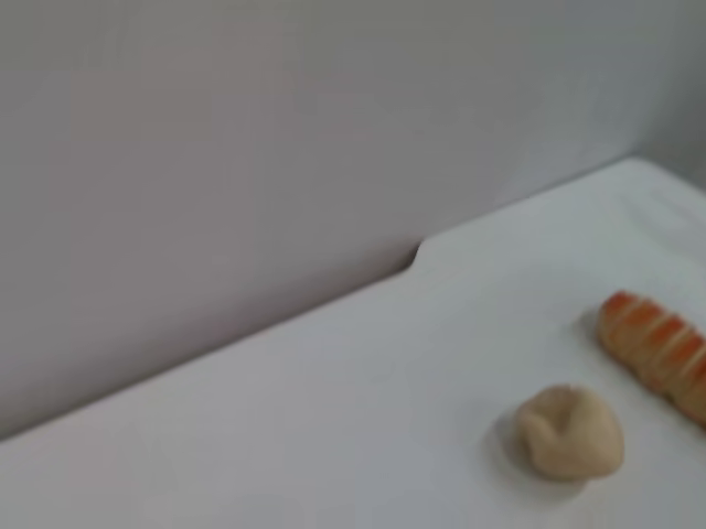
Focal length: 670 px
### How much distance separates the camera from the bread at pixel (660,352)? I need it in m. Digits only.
0.457

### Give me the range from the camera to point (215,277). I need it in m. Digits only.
0.419

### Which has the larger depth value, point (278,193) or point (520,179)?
point (520,179)

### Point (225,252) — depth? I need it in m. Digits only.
0.412

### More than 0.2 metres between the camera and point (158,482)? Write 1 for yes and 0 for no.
1

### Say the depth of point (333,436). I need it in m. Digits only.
0.388

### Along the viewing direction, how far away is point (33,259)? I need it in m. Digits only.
0.323

